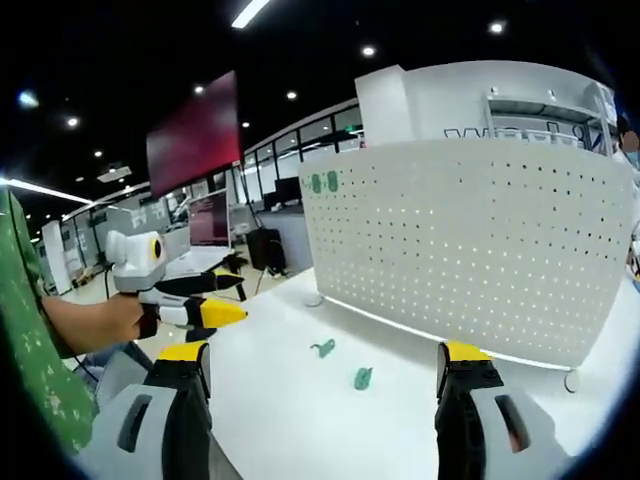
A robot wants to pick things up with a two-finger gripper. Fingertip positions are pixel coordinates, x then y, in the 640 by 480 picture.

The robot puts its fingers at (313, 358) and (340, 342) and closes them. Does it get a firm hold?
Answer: Yes

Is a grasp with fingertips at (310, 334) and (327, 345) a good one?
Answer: No

